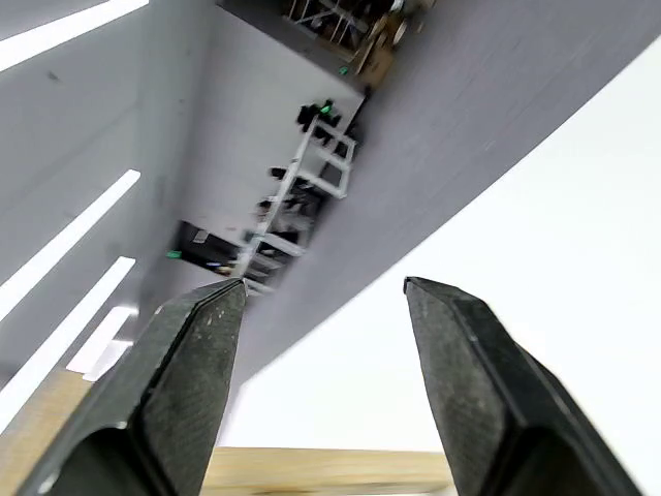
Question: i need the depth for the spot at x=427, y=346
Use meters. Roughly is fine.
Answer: about 0.08 meters

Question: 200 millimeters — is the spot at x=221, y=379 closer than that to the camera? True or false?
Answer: true

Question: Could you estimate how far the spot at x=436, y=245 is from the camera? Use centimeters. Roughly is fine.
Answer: about 39 centimeters

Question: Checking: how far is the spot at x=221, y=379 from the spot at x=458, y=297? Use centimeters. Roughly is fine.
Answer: about 6 centimeters

